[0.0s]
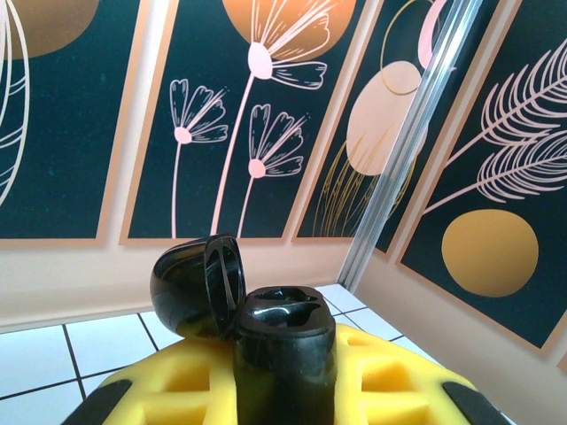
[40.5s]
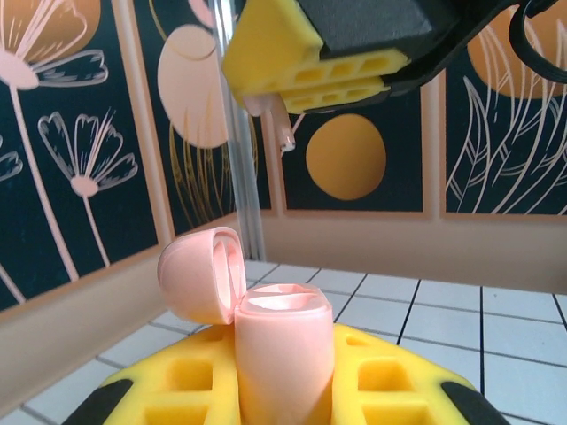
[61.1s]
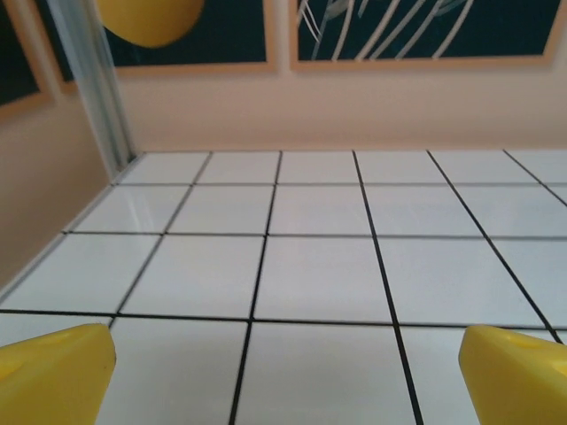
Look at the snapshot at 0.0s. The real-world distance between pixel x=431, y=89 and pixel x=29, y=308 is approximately 33.2 inches.
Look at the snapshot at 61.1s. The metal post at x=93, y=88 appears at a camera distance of 18.9 inches.
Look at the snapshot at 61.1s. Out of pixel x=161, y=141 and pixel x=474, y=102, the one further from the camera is pixel x=161, y=141.
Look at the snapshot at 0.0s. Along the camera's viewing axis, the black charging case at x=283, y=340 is 2.5 inches out.
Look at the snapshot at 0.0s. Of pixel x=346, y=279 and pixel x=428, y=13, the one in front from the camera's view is pixel x=428, y=13.
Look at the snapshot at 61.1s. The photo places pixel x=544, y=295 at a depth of 10.0 inches.
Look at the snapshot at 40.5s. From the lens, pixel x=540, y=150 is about 22.8 inches away.
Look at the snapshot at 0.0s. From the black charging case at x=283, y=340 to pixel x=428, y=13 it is 32.6 inches.
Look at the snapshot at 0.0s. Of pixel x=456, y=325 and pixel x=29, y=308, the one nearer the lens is pixel x=29, y=308.
